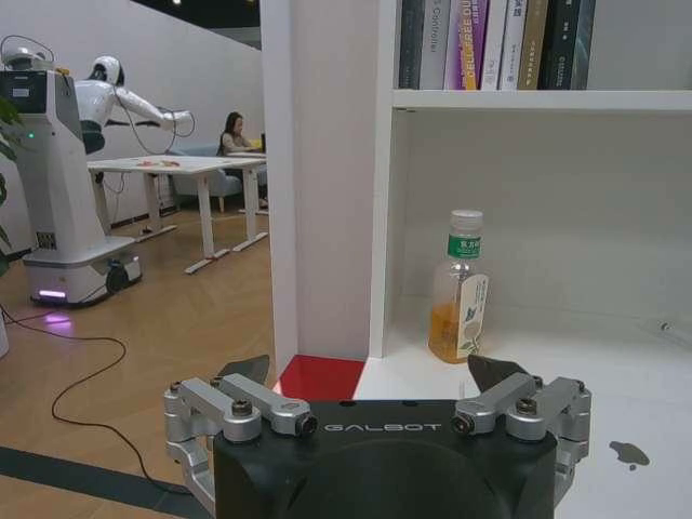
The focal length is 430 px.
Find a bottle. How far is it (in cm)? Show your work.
Pixel: (460, 289)
Endpoints: (453, 363), (468, 210)
Span in pixels = sqrt((468 - 453)^2 + (363 - 210)^2) = 154 px
Real span: about 20.4 cm
Distance from the camera = focal length * real span / span in pixels = 430 * 20.4 / 154 = 57.0 cm
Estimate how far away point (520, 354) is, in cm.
60.0
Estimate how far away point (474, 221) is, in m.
0.525
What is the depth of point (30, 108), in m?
2.134
